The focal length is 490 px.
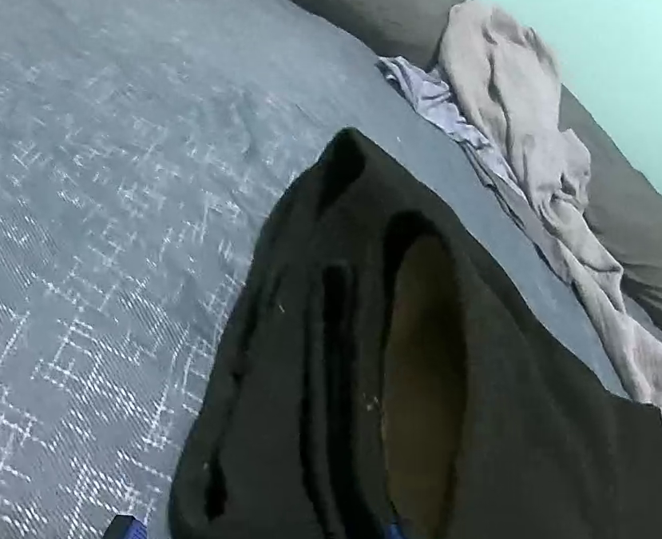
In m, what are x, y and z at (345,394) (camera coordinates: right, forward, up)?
(0.005, 0.150, -0.038)

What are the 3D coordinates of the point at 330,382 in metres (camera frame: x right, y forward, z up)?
(0.000, 0.154, -0.036)

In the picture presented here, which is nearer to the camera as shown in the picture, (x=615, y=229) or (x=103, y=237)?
(x=103, y=237)

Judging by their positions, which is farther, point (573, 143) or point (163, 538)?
point (573, 143)

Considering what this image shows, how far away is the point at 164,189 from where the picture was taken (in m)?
0.21

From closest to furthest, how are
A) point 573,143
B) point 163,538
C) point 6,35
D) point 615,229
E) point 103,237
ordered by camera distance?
point 163,538 → point 103,237 → point 6,35 → point 573,143 → point 615,229

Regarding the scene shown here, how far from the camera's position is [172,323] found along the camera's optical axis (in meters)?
0.17

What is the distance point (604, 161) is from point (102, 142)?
92.1 cm

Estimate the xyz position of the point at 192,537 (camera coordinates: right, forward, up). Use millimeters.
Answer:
(-38, 119, -74)

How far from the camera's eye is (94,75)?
0.25 m

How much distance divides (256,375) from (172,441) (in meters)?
0.03

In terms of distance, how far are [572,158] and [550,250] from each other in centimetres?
20.5

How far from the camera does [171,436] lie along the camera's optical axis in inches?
5.45

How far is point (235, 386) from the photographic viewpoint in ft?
0.51

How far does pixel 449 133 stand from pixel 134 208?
0.52 meters

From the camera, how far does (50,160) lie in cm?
18.3

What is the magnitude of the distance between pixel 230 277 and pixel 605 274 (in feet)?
2.11

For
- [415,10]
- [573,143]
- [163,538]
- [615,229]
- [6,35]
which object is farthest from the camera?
[615,229]

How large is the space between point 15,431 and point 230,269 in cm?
11.4

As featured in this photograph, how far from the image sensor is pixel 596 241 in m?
0.69

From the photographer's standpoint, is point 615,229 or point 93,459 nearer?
point 93,459

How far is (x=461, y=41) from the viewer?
0.65 metres

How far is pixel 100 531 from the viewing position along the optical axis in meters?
0.11
